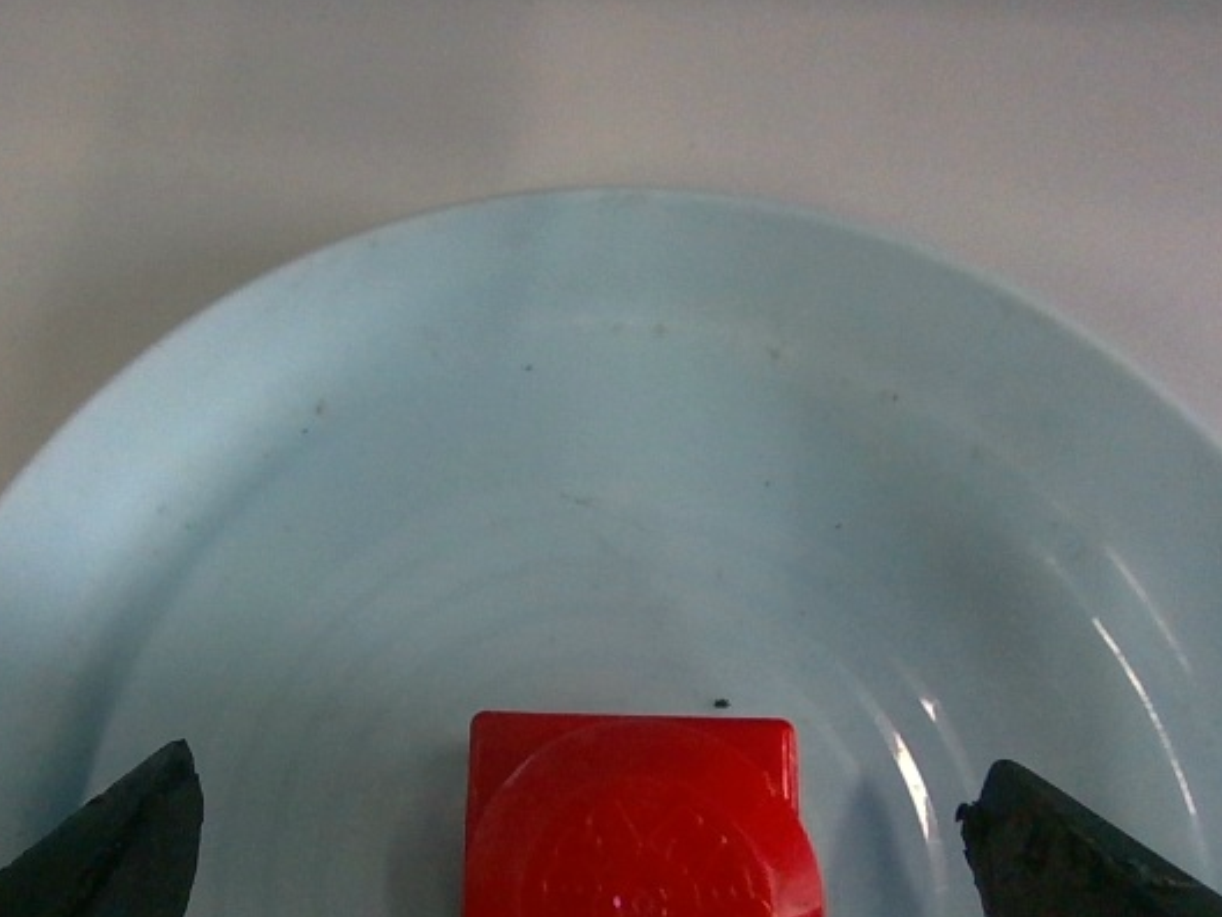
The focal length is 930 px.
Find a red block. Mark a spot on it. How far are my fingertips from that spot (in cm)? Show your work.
Where the fingertips would meet: at (581, 771), depth: about 10.1 cm
Red block: at (635, 899), depth: about 7.3 cm
Forward = object depth - fingertip depth = 7.3 - 10.1 = -2.8 cm
Right of the fingertips: about 0.2 cm
Down from the fingertips: about 0.4 cm
Total distance = sqrt(forward^2 + right^2 + down^2) = sqrt((-2.8)^2 + 0.2^2 + 0.4^2) = 2.8 cm
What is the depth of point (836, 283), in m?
0.135
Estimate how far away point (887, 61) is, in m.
0.160
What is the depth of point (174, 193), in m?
0.161
